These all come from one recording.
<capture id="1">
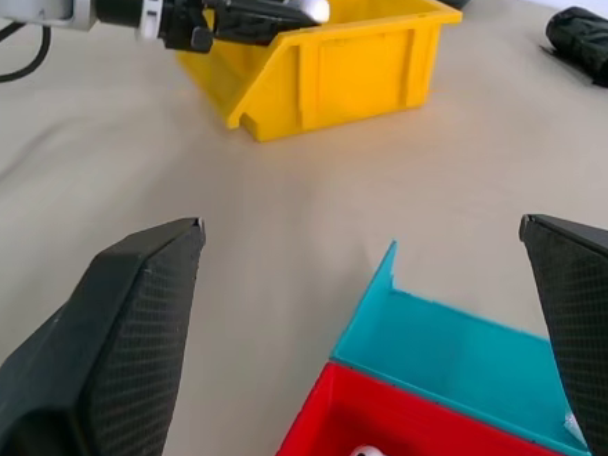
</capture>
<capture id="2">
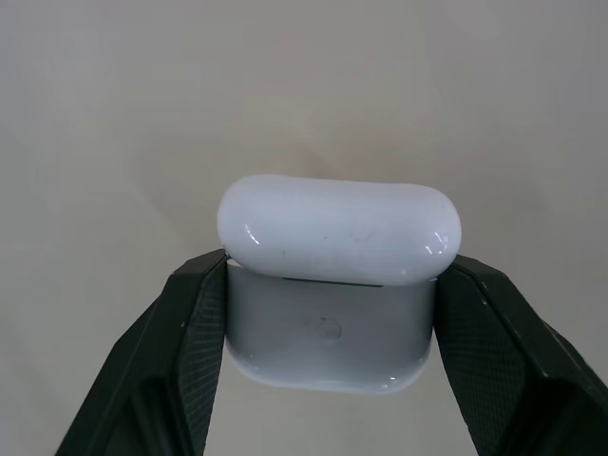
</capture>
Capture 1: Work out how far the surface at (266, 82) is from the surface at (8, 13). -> 143 millimetres
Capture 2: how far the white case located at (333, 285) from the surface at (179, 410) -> 39 millimetres
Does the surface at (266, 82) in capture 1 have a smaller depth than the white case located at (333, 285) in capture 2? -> No
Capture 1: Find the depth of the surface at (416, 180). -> 352 millimetres
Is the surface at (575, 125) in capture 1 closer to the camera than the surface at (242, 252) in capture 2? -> No
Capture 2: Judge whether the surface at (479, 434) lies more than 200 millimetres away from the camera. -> No
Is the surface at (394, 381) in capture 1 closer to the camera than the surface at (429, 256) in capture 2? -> No
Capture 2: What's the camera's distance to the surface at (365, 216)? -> 76 millimetres
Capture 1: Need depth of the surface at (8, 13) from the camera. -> 293 millimetres
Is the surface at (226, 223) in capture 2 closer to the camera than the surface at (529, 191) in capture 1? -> Yes
